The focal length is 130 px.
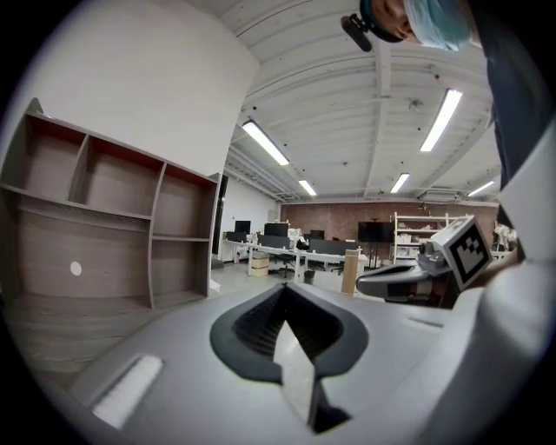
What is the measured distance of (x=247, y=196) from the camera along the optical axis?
458.8 centimetres

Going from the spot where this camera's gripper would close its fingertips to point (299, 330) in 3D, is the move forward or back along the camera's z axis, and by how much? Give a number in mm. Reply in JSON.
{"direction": "back", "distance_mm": 26}

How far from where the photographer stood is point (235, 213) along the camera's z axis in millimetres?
4166

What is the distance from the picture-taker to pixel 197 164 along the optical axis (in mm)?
599

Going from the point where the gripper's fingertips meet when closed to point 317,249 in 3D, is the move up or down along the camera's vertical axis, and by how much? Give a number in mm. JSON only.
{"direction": "down", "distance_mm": 479}

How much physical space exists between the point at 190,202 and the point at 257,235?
2516 mm

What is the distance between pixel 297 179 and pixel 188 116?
3.57 metres

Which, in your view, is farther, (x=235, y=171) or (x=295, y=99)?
(x=235, y=171)

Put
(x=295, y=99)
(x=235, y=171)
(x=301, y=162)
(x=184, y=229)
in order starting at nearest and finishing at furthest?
(x=184, y=229) → (x=295, y=99) → (x=301, y=162) → (x=235, y=171)

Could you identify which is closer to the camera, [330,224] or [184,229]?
[184,229]

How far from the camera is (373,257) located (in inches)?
153.48

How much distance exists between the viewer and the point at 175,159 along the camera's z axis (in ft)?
1.61

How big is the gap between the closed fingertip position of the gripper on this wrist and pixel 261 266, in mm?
3184

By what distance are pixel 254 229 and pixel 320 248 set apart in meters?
3.10

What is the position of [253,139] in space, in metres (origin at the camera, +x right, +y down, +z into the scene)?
(-0.542, -1.674, 2.408)

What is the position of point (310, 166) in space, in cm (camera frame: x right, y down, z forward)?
(83.3, -146.6, 332.0)

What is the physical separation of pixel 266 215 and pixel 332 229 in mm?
2715

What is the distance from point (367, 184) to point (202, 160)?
4.38 meters

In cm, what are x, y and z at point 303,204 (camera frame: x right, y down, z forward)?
(104.2, -70.1, 558.9)

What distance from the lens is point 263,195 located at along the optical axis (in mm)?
5332

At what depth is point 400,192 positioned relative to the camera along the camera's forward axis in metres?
3.73

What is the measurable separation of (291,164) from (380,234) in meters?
3.73

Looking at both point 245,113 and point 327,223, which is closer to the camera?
point 245,113

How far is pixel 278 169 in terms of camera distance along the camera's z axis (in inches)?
141.70

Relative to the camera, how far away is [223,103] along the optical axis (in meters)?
0.68

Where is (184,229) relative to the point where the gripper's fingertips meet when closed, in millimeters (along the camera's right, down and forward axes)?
(-473, -13, 448)

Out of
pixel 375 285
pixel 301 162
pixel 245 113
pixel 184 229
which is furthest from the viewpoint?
pixel 301 162
